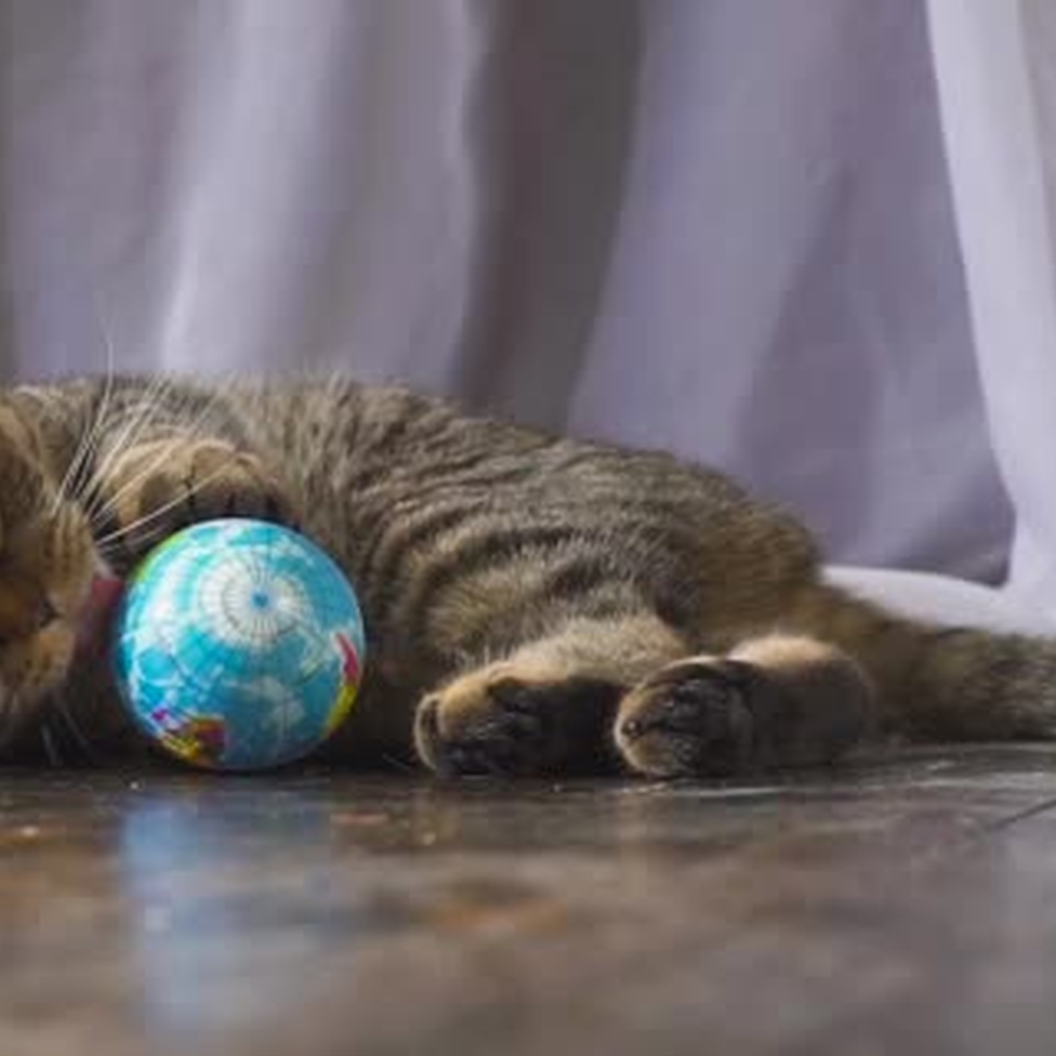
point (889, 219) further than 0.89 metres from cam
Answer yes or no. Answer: Yes
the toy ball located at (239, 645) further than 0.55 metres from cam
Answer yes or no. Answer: Yes
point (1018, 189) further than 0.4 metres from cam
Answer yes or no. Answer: Yes
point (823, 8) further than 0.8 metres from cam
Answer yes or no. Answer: Yes
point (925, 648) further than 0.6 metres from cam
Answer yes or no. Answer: Yes
